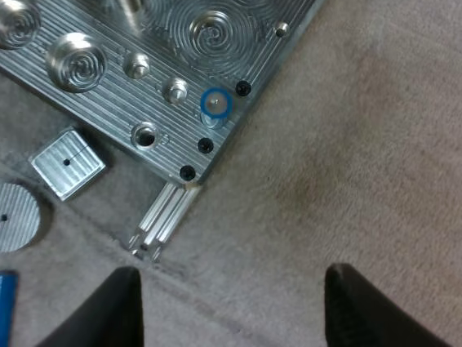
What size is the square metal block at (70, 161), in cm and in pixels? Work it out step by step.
Actual span ~ 3.9 cm
Endpoints: (45, 182), (89, 146)
Span in pixels = sqrt((89 - 45)**2 + (182 - 146)**2) = 57 px
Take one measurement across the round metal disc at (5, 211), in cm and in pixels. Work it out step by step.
Actual span ~ 4.7 cm
Endpoints: (5, 184), (5, 251)
Span in pixels = 251 - 184 = 67 px
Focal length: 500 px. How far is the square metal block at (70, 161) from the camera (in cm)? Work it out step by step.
Distance from the camera = focal length * actual span / span in pixels = 500 * 3.9 / 57 = 34.2 cm
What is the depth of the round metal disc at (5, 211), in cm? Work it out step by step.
Distance from the camera = focal length * actual span / span in pixels = 500 * 4.7 / 67 = 35.1 cm
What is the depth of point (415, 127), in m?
0.382
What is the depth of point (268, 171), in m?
0.379
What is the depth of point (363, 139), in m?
0.382
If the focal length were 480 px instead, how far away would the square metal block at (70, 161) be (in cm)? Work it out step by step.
Distance from the camera = focal length * actual span / span in pixels = 480 * 3.9 / 57 = 32.8 cm
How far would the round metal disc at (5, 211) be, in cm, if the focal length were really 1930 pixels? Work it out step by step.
Distance from the camera = focal length * actual span / span in pixels = 1930 * 4.7 / 67 = 135.4 cm
